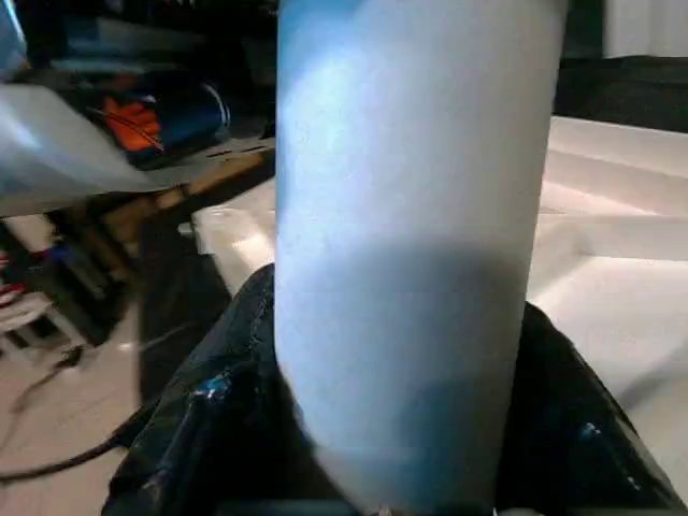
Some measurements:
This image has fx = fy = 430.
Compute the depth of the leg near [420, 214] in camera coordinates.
Approximately 6.2 centimetres.
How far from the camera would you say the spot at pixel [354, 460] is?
Approximately 7.2 centimetres.
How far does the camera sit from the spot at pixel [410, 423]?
Approximately 6.9 centimetres.
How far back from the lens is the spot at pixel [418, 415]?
Approximately 6.8 centimetres.
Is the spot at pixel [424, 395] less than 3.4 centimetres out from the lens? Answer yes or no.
No.
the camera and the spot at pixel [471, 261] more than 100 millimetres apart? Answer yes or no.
No.
